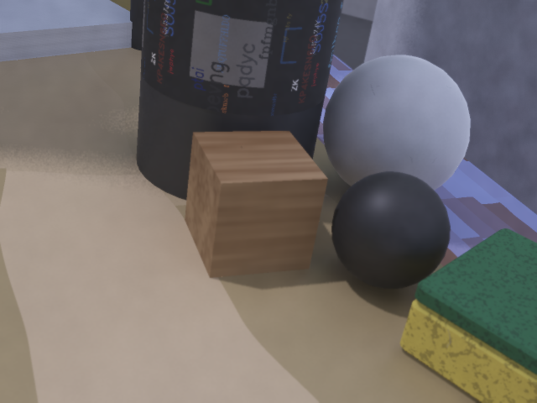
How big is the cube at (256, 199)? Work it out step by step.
Real size ≈ 5.1 cm
Edges: (256, 131), (256, 273)
Apparent size = 273 - 131 = 142 px
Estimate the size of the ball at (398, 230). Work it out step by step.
Real size ≈ 3.8 cm
Edges: (331, 230), (450, 230)
Apparent size = 450 - 331 = 119 px
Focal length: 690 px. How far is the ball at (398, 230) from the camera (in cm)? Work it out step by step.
Distance = focal length * real size / apparent size = 690 * 3.8 / 119 = 22.0 cm
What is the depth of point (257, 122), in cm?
25.5
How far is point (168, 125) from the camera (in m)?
0.262
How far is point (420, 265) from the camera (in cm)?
22.0
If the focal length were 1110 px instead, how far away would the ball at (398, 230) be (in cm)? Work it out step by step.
Distance = focal length * real size / apparent size = 1110 * 3.8 / 119 = 35.4 cm
